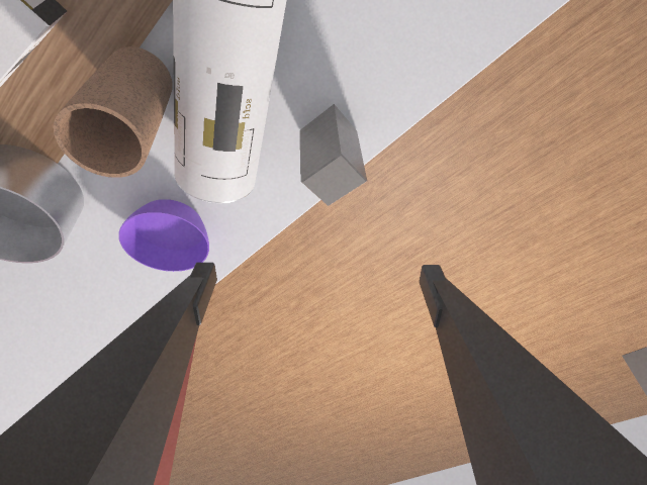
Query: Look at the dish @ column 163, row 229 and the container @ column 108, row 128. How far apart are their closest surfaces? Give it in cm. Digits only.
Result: 7.2
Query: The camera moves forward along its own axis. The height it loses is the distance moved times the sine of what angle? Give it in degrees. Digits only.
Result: 43
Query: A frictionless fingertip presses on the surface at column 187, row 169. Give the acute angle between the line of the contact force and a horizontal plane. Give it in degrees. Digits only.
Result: 55
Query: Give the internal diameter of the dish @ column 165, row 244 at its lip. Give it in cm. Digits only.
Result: 6.8
